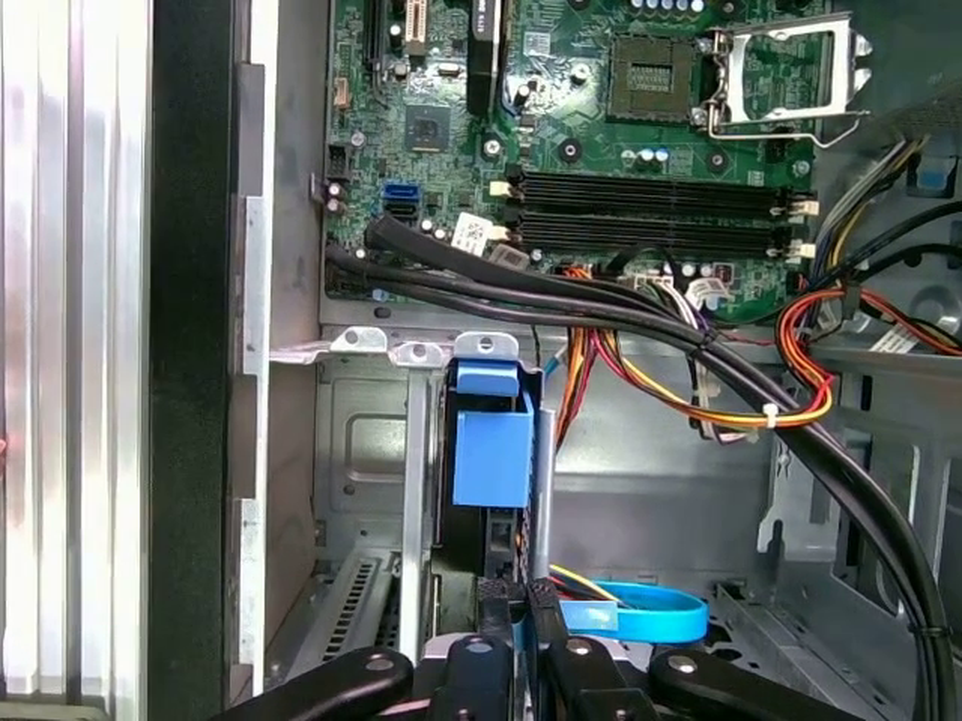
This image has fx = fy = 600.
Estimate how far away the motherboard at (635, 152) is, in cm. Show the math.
Actual size ≈ 24.3 cm
Opposite edges: (329, 135), (812, 162)
Apparent size = √((812 − 329)² + (162 − 135)²) = 484 px
Depth = focal length × actual size / apparent size = 600 × 24.3 / 484 = 30.1 cm
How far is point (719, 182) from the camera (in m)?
0.298
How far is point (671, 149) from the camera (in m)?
0.296
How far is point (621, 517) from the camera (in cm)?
32.7
